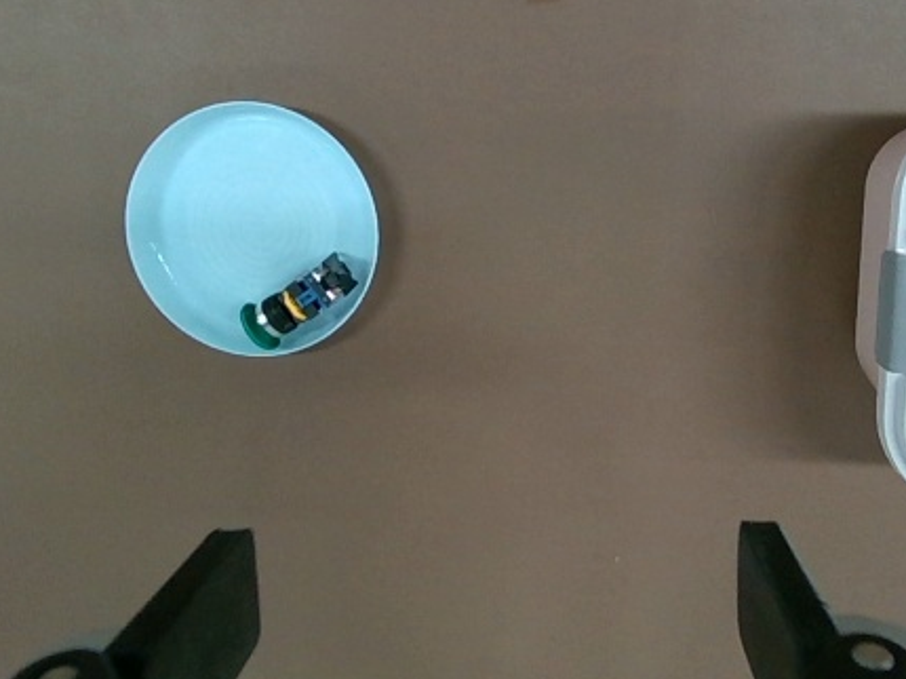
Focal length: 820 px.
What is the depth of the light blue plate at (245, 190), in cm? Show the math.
Physical size ≈ 18.5 cm
Edge pixels: (127, 228), (378, 228)
Size in the image = 378 − 127 = 251 px
Depth = focal length × physical size / size in the image = 820 × 18.5 / 251 = 60.4 cm
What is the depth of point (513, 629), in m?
0.643
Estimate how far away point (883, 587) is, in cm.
62.1
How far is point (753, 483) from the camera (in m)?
0.614
